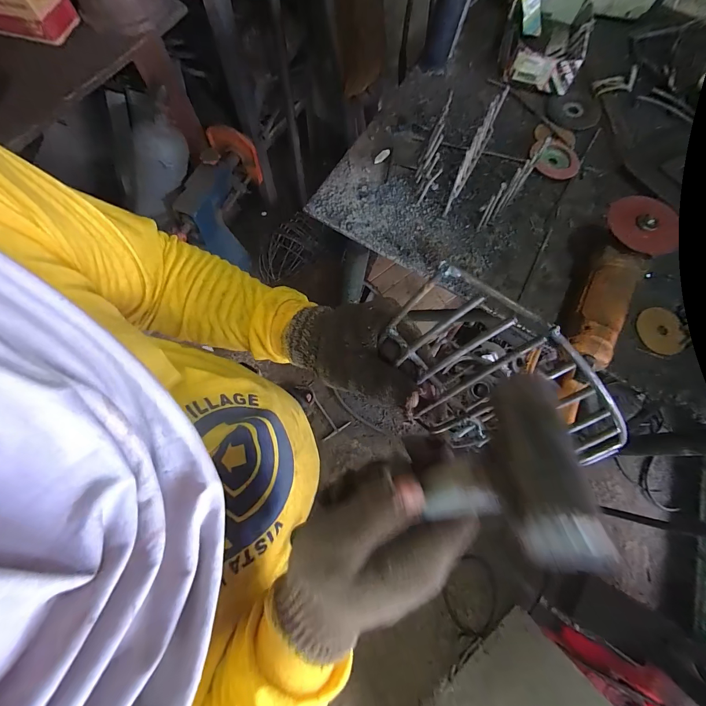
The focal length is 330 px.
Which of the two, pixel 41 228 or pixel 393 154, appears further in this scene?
pixel 393 154

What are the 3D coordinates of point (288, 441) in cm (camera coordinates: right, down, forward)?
(-6.7, 9.3, 34.5)

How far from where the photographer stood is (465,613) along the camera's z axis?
110.1cm

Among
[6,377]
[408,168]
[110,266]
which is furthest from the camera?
[408,168]

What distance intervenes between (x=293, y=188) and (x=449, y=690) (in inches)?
76.14

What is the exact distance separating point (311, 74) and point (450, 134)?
94.3 centimetres

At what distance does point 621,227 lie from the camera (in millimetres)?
471

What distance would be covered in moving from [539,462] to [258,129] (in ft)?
4.852

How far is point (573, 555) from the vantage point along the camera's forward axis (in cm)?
127.4

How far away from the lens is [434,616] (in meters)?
1.149

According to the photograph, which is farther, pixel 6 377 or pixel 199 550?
pixel 199 550

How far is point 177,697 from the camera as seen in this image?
0.520ft

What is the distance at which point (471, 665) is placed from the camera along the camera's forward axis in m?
1.020

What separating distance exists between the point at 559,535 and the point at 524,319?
154.4 cm

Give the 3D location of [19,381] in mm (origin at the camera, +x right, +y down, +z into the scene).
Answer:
(-133, 11, 132)

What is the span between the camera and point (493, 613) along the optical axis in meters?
1.089

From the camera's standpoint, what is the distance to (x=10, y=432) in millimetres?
139

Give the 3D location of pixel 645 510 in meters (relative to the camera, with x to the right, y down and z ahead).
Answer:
(1.064, 0.573, 1.201)

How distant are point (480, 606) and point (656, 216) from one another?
1.225 m

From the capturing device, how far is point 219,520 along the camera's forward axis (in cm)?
19.7

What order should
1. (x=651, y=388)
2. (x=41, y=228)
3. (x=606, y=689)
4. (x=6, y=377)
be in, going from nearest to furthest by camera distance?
(x=6, y=377), (x=41, y=228), (x=651, y=388), (x=606, y=689)

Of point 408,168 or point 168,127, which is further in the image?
point 168,127

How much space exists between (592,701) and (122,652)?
113.6cm
